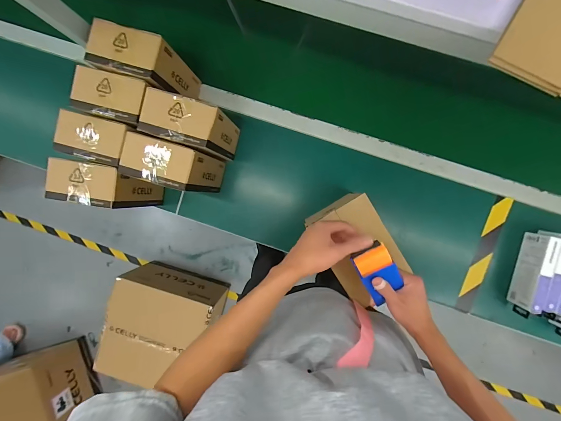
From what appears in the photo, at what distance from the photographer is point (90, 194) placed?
1.807ft

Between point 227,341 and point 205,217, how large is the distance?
52.3cm

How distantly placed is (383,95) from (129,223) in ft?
4.856

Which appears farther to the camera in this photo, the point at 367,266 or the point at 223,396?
the point at 367,266

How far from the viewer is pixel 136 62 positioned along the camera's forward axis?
52.5 cm

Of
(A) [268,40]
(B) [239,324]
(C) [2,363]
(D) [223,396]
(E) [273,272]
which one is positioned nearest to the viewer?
(D) [223,396]

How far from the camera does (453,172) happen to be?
2.248 ft

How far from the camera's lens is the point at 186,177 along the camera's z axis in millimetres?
534

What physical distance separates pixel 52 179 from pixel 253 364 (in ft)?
1.744

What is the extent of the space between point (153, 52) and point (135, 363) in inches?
54.97

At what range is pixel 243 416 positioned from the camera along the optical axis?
27.0 cm

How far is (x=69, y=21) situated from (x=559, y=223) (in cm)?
112.7

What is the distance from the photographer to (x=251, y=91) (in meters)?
0.929

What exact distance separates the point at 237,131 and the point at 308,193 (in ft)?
1.314

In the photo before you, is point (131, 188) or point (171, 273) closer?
point (131, 188)

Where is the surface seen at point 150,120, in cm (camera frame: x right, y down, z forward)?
(-24.6, -17.0, 53.5)

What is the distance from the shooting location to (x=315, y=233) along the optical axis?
45.7cm

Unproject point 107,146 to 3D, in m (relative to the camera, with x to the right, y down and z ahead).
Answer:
(-0.338, -0.125, 0.550)

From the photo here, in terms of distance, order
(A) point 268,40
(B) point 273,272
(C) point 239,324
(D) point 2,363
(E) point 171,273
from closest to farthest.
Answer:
(C) point 239,324, (B) point 273,272, (A) point 268,40, (E) point 171,273, (D) point 2,363

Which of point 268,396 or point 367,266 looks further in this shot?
point 367,266

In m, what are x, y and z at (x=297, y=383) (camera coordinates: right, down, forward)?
(0.018, 0.187, 0.306)

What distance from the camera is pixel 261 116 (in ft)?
2.404

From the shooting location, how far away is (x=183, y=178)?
0.534 metres
